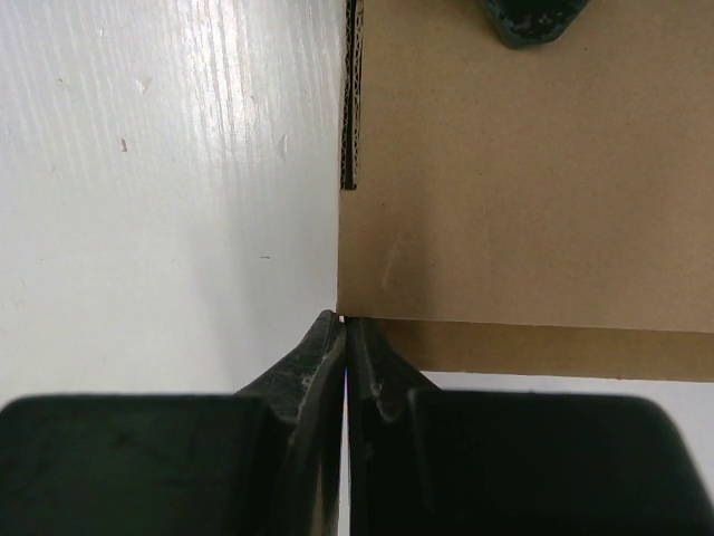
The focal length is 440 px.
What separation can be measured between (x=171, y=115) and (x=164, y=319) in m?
0.079

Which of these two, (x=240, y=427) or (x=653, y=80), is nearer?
(x=240, y=427)

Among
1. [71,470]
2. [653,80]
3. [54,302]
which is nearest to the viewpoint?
[71,470]

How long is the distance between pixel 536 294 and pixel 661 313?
45mm

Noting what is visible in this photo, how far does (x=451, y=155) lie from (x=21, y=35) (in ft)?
0.473

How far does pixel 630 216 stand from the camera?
13.9cm

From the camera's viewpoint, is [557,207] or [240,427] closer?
[240,427]

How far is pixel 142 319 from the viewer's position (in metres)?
0.176

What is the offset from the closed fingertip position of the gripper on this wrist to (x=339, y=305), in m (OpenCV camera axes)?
(-0.003, -0.005, 0.003)

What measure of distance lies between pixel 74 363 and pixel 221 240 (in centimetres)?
8.8

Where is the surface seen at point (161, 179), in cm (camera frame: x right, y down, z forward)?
(-7.0, -3.1, 15.6)

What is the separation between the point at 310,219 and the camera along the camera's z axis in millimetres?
160

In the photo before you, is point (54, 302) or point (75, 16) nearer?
point (75, 16)

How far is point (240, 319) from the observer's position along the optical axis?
0.574ft

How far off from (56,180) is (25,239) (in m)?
0.028

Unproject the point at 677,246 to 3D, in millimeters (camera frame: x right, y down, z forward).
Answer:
(103, -6, 142)

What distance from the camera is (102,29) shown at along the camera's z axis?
14.1 cm

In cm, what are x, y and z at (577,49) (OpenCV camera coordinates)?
(6.3, -6.2, 12.5)

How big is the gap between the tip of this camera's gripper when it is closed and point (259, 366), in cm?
5.5

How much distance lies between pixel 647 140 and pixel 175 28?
151 mm

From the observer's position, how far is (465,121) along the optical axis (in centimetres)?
13.3

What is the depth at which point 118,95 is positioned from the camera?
147mm

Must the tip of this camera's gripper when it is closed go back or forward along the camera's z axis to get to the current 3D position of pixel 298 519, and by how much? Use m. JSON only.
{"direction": "back", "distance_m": 0.090}

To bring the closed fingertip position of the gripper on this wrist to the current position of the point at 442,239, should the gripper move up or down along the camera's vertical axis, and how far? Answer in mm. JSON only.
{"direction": "up", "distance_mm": 27}

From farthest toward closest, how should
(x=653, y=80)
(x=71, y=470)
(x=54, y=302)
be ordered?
1. (x=54, y=302)
2. (x=653, y=80)
3. (x=71, y=470)

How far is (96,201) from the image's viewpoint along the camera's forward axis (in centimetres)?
15.9

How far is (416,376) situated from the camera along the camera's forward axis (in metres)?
0.088
